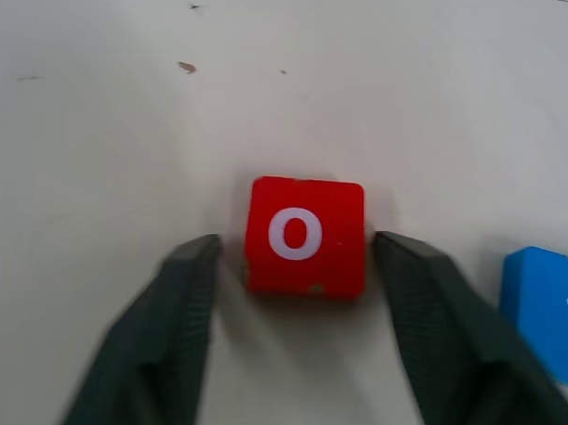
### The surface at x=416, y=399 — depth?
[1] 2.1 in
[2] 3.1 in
2

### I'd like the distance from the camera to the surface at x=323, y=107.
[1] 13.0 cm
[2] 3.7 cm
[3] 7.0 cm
1

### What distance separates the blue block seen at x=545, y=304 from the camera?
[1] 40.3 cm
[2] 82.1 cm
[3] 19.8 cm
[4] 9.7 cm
4

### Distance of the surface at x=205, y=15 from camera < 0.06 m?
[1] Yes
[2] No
2

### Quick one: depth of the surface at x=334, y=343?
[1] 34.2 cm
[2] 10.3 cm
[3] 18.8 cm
2

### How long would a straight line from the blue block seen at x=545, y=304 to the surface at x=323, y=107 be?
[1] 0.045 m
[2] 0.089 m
2

